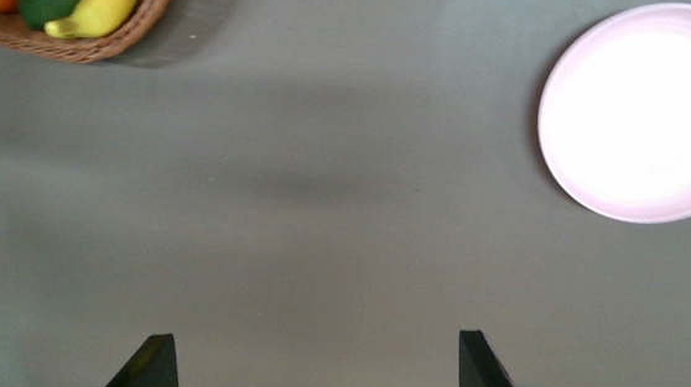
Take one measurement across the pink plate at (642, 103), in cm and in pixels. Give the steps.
True span ≈ 19.7 cm
Opposite edges: (640, 8), (640, 221)
Span in the image = 221 - 8 = 213 px
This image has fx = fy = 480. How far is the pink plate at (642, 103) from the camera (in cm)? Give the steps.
Distance from the camera = focal length × true span / span in the image = 480 × 19.7 / 213 = 44.4 cm
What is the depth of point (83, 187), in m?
0.57
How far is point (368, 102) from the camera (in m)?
0.49
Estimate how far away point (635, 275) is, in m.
0.48
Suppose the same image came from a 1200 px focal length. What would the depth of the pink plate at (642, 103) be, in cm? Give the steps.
Distance from the camera = focal length × true span / span in the image = 1200 × 19.7 / 213 = 111.0 cm
